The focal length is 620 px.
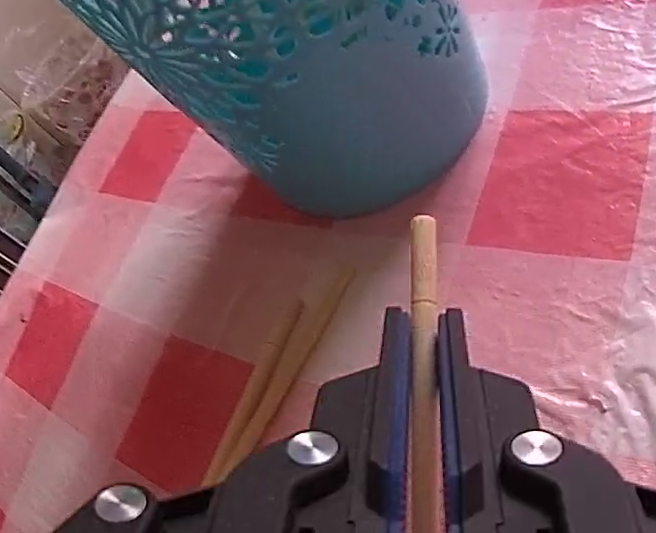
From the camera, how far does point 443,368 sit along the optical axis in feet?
0.347

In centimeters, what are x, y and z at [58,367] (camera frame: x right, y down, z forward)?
(-13.0, 5.1, 27.4)

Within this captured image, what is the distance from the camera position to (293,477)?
0.264ft

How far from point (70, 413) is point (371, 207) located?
163 millimetres

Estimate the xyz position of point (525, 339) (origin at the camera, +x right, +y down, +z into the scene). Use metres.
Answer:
(0.056, 0.022, 0.172)

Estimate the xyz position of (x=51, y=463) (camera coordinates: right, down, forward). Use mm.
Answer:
(-125, 90, 246)

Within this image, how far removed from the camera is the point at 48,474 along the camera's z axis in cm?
24.3

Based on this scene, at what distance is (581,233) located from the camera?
177 mm

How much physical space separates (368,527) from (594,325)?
113mm

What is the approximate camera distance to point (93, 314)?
27.9 cm

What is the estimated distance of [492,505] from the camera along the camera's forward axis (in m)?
0.076

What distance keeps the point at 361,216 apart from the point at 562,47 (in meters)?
0.102

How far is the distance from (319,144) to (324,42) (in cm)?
4.0

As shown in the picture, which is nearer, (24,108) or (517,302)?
(517,302)

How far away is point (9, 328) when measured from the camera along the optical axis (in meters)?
0.308

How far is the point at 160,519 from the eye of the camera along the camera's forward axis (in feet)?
0.257

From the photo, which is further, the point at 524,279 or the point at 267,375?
the point at 267,375

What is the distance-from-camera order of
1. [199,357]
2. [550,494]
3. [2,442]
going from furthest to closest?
[2,442] > [199,357] > [550,494]

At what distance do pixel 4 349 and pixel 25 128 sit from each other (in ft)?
2.642

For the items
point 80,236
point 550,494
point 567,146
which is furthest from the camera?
point 80,236

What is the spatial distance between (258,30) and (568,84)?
120mm

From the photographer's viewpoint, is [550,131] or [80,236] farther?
[80,236]

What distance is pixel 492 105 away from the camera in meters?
0.220
